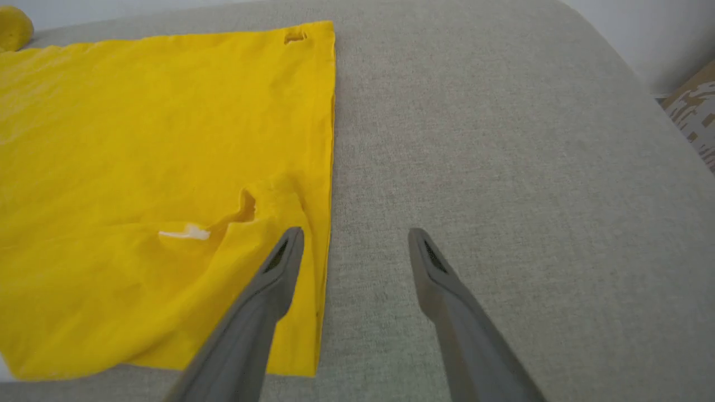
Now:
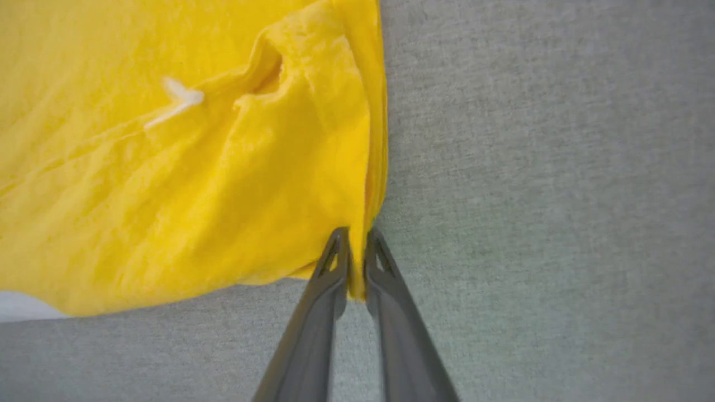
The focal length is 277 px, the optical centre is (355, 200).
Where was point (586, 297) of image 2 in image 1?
out of view
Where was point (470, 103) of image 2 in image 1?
[416, 367]
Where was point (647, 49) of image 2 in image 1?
[533, 331]
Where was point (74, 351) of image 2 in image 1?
out of view
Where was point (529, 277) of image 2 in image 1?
out of view
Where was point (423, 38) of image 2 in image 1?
[383, 314]
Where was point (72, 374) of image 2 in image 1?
out of view
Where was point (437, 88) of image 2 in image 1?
[392, 354]
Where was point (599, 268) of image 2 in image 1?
out of view
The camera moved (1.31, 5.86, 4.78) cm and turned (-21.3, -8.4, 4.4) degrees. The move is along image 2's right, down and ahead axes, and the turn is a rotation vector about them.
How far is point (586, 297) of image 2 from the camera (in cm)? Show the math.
In image 1: out of view, so can't triangulate
Depth by eye ≈ 9.9 cm
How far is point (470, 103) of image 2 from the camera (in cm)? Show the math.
In image 1: (416, 367)
Lens distortion: small
Corrected for the turn = (416, 367) rotated by (21.3, 8.4, -4.4) degrees = (457, 246)
Disparity in y = 246 - 103 = 143 px
Pixels from centre = 246 - 200 = 46 px
Depth = (focal length · move down - pixels from centre · move ahead) / disparity = (277 · 5.86 - 46 · 4.78) / 143 = (1623.22 - 219.88) / 143 = 1403.34 / 143 = 9.8 cm
